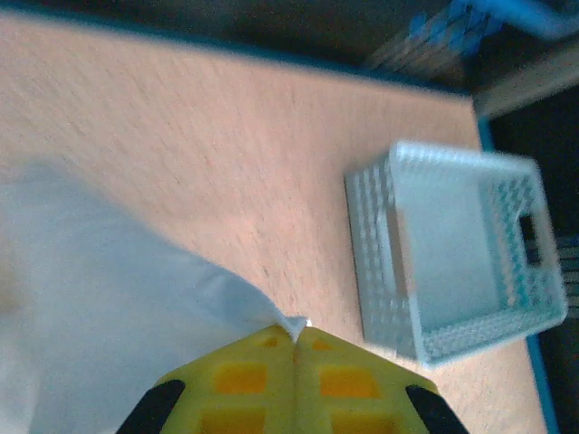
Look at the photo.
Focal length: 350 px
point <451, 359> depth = 31.7 cm
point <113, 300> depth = 25.7 cm
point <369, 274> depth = 36.4 cm
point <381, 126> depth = 45.4 cm
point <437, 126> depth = 52.1 cm
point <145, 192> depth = 28.6 cm
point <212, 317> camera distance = 28.3 cm
